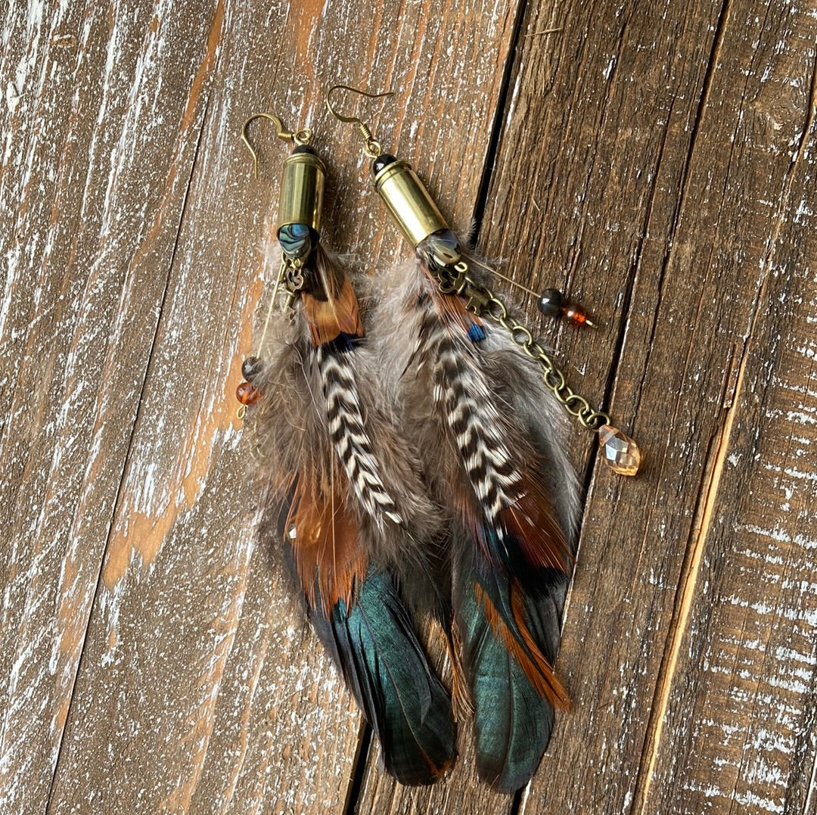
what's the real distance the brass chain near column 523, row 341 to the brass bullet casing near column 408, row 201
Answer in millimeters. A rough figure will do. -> 43
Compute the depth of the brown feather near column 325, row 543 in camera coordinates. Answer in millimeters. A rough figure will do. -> 293
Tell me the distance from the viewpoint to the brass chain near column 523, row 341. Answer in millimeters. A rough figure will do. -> 297
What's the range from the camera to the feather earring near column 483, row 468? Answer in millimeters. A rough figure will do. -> 288
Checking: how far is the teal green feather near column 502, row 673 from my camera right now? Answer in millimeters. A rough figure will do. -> 287
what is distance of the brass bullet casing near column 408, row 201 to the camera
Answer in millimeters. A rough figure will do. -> 296
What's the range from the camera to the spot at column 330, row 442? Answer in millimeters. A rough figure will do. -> 296
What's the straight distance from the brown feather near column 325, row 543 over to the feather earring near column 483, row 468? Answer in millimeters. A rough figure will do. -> 42
